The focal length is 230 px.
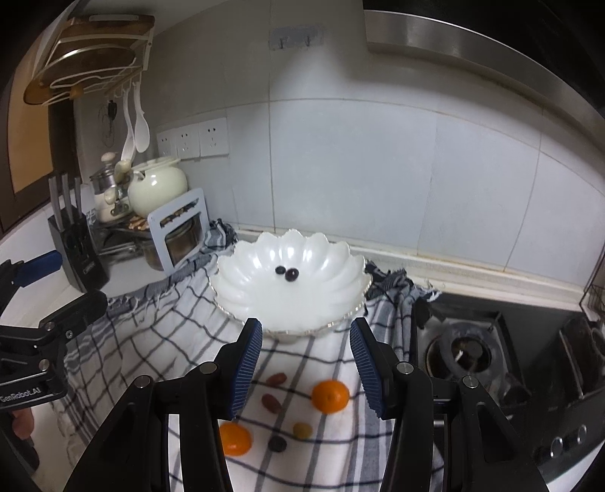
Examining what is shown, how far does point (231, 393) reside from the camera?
0.065 metres

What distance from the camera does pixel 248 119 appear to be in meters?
0.427

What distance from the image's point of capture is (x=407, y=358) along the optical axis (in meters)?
0.280

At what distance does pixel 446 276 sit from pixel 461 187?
208mm

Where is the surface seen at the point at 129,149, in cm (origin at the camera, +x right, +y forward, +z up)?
(-44.8, 41.4, 28.2)

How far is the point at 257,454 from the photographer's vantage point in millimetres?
204

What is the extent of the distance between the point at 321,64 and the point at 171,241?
49.3 cm

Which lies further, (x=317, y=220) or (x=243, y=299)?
(x=317, y=220)

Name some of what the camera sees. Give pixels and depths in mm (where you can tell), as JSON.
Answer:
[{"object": "gas hob", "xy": [465, 352], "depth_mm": 265}, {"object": "pale round fruit", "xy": [302, 430], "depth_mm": 236}, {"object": "white scalloped bowl", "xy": [333, 298], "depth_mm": 429}, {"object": "checked cloth", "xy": [159, 340], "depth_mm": 339}, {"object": "dark grape", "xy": [276, 443], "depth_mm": 217}, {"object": "black knife block", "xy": [76, 246]}]

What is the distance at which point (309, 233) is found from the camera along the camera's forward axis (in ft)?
1.784

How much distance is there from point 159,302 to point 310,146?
0.446m

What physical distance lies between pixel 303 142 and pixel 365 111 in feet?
0.462

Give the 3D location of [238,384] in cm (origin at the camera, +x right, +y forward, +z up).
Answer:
(-2.4, 7.1, -4.4)

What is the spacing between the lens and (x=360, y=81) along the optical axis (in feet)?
1.080

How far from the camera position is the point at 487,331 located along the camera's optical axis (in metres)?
0.286

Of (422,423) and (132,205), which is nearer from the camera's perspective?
(422,423)

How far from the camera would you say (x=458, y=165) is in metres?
0.356

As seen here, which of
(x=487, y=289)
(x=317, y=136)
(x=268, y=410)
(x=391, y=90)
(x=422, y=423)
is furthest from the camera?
(x=487, y=289)
